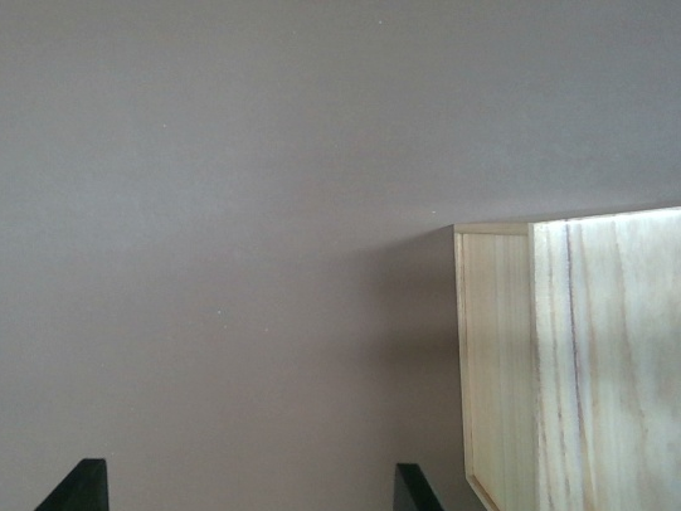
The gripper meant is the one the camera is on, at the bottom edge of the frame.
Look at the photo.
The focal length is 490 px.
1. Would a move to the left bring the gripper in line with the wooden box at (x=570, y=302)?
no
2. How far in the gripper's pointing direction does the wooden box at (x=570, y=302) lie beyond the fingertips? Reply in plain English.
The approach depth from the fingertips to the wooden box at (x=570, y=302) is about 9.9 in.
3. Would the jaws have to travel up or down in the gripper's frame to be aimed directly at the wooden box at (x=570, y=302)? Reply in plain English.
In the gripper's own frame, pointing straight at the wooden box at (x=570, y=302) requires the gripper to move up.
